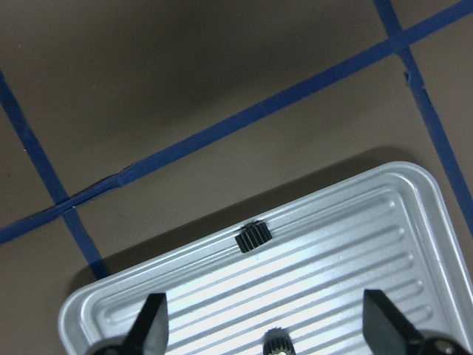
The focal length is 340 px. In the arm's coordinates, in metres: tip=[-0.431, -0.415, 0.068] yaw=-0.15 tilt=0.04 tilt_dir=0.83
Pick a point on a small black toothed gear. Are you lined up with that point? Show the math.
Small black toothed gear: at (253, 238)
Where the gripper would land: (254, 261)
Offset right in the image: about -0.001 m
Offset up in the image: about 0.017 m
Image right, in the arm's axes = (cos(yaw), sin(yaw)) = (cos(-0.15), sin(-0.15)) = (0.989, -0.149)
Image up, in the arm's axes = (-sin(yaw), cos(yaw)) = (0.149, 0.989)
Move = offset right * image right + offset up * image up = -0.001 * (0.989, -0.149) + 0.017 * (0.149, 0.989) = (0.002, 0.017) m
New position = tip + move = (-0.431, -0.415) + (0.002, 0.017) = (-0.429, -0.398) m
Distance to move = sqrt(0.002^2 + 0.017^2) = 0.017 m
Lined up (within 0.02 m)? 0.017 < 0.02, so yes
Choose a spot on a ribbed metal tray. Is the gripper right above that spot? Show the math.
Ribbed metal tray: at (369, 214)
Where the gripper would land: (254, 261)
Offset right in the image: about 0.075 m
Offset up in the image: about 0.030 m
Image right, in the arm's axes = (cos(yaw), sin(yaw)) = (cos(-0.15), sin(-0.15)) = (0.989, -0.149)
Image up, in the arm's axes = (-sin(yaw), cos(yaw)) = (0.149, 0.989)
Move = offset right * image right + offset up * image up = 0.075 * (0.989, -0.149) + 0.030 * (0.149, 0.989) = (0.079, 0.018) m
New position = tip + move = (-0.431, -0.415) + (0.079, 0.018) = (-0.352, -0.397) m
Distance to move = sqrt(0.079^2 + 0.018^2) = 0.081 m
Lined up (within 0.02 m)? 0.081 >= 0.02, so no
